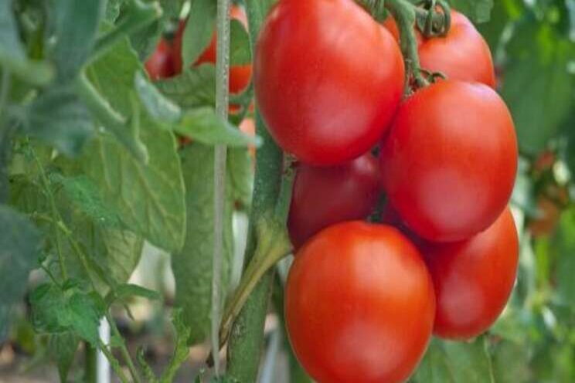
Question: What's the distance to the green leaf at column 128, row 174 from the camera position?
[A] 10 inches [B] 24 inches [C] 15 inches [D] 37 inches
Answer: [D]

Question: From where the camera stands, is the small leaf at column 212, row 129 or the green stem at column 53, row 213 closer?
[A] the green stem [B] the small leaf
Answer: [B]

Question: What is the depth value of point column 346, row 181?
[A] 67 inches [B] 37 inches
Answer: [B]

